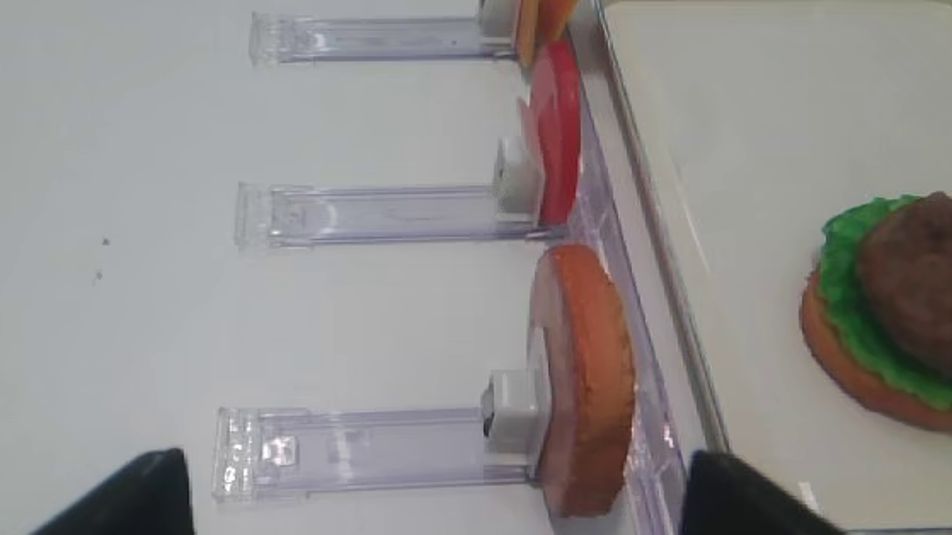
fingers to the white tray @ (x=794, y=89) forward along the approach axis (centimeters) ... 38.3
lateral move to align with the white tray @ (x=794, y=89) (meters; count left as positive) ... -0.210
